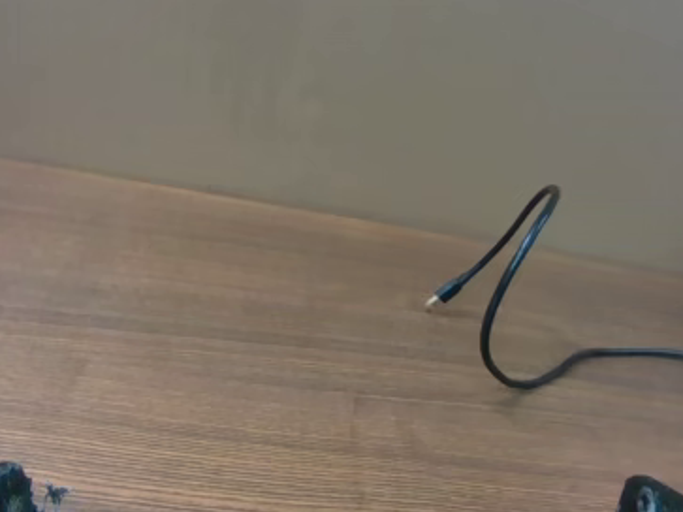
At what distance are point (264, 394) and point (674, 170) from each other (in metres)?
0.511

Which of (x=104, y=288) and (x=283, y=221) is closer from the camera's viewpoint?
(x=104, y=288)

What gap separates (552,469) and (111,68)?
49.0 cm

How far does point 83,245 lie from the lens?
0.474 metres

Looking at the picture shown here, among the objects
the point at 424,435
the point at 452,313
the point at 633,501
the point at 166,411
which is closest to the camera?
the point at 633,501

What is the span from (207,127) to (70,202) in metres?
0.145

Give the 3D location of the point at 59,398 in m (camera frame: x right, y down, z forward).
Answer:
(-0.156, 0.078, 0.330)

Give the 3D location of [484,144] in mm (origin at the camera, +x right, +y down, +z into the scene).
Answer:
(142, -111, 615)

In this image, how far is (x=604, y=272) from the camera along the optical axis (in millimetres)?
658

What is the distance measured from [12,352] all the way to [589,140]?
0.547 meters

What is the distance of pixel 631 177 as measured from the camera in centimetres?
64.4

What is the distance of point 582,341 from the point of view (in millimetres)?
515

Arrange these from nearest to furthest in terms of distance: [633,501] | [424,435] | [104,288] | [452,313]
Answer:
1. [633,501]
2. [424,435]
3. [104,288]
4. [452,313]

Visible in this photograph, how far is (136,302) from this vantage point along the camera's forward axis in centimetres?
42.4

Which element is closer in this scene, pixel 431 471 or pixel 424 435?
pixel 431 471

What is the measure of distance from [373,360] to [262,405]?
96 millimetres

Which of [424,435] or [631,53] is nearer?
[424,435]

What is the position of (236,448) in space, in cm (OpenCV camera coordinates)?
(-5.7, 10.5, 32.6)

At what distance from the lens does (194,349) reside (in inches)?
15.49

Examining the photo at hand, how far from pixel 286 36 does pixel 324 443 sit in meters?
0.373

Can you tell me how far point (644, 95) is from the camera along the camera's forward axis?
60.3 cm

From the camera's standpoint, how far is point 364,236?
1.977ft

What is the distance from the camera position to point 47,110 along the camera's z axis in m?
0.570
